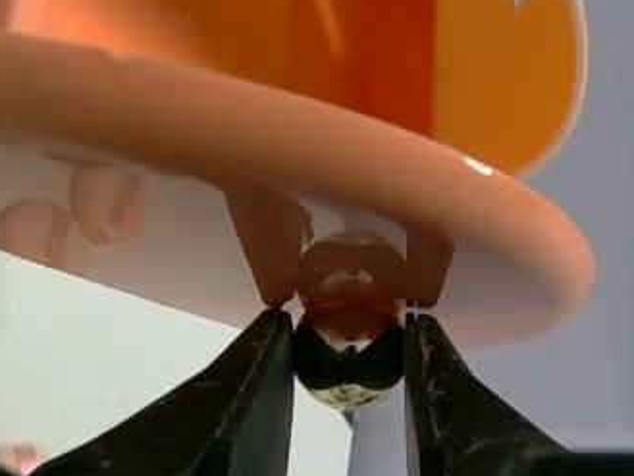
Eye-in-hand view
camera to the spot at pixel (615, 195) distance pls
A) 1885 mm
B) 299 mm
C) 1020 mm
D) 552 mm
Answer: D
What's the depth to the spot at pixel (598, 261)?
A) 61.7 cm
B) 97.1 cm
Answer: A
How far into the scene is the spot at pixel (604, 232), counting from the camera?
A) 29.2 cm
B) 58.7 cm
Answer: B
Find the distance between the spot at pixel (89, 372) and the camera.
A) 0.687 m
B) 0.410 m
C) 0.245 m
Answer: B
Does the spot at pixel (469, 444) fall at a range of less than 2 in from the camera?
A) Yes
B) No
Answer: B
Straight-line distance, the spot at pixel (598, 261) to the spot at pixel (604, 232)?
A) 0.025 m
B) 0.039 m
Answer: B
